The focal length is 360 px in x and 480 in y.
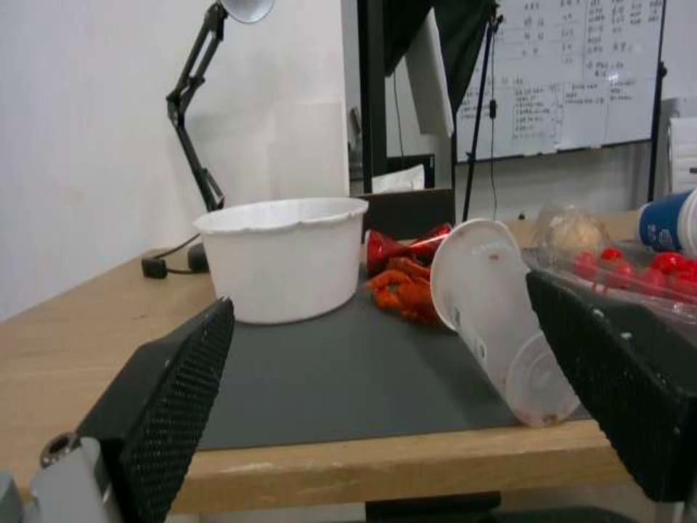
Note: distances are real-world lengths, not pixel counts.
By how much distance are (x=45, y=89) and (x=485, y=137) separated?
2.437 metres

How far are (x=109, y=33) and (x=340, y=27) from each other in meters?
0.527

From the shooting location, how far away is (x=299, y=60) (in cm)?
79.8

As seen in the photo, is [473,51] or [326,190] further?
[473,51]

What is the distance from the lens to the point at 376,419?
0.849ft

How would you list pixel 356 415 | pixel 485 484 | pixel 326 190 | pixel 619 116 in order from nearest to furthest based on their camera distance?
pixel 485 484 < pixel 356 415 < pixel 326 190 < pixel 619 116

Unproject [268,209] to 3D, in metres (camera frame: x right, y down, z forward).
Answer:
(-0.127, -0.070, 0.578)

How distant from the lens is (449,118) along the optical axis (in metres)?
1.300

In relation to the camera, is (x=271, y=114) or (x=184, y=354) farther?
(x=271, y=114)

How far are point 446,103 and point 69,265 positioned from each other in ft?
4.034

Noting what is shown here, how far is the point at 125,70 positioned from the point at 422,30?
3.223 ft

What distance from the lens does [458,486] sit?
0.224m

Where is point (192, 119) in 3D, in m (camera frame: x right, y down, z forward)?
(-0.363, -0.259, 0.825)

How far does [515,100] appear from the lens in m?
2.465

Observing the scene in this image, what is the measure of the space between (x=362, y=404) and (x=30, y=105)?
1.001 m

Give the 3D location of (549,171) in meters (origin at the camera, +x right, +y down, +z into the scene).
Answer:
(1.635, -0.571, 2.807)

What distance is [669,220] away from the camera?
49.0 cm

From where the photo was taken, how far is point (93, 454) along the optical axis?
0.061 meters

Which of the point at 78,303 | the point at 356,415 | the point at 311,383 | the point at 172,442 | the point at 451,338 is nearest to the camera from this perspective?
the point at 172,442

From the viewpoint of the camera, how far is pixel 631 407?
0.255 ft

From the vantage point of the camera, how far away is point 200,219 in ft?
1.542

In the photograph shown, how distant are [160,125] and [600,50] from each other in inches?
110.83

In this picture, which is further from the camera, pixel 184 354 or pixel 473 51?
pixel 473 51
